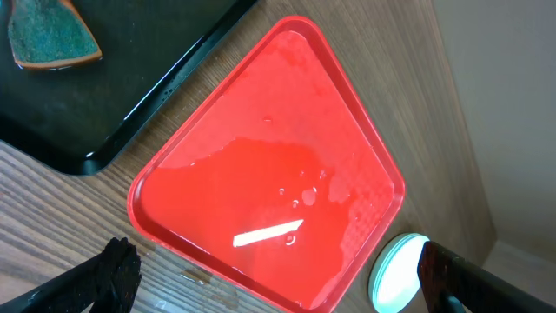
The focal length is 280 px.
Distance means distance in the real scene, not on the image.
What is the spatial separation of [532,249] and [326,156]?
906 millimetres

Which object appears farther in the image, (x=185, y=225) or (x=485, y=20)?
(x=485, y=20)

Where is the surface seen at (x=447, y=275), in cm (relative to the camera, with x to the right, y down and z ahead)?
(4.7, 3.3, 7.8)

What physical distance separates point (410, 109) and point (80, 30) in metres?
0.48

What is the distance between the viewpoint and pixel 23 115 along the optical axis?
0.21 m

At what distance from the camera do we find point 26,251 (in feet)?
0.79

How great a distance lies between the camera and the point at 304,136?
1.236ft

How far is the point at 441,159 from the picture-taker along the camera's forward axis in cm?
60.4

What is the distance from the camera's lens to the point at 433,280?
85mm

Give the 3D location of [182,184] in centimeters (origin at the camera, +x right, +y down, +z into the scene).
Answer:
(-10.2, 2.9, 30.0)

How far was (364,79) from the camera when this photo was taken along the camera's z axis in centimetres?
41.9

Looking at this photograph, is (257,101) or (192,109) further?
(257,101)

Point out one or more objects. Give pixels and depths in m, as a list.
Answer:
- rough-faced sponge (48,35): 0.196 m

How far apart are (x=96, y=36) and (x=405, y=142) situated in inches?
18.89

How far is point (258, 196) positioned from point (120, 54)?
0.695 ft

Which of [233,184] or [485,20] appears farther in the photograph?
[485,20]

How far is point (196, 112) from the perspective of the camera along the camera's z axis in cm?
28.2

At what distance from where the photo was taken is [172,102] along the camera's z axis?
27.7 cm
